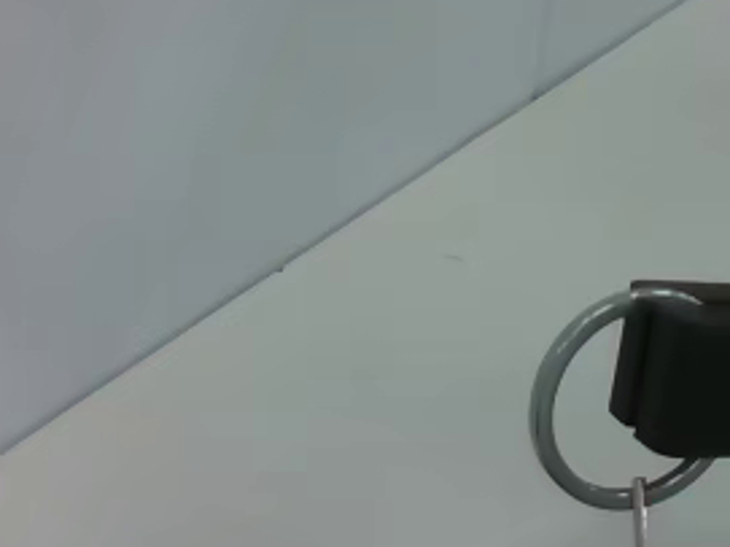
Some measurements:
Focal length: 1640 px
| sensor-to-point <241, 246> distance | 55.7 cm |
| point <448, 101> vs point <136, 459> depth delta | 11.6 cm |
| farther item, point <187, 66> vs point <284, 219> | point <284, 219> |
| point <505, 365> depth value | 55.6 cm |
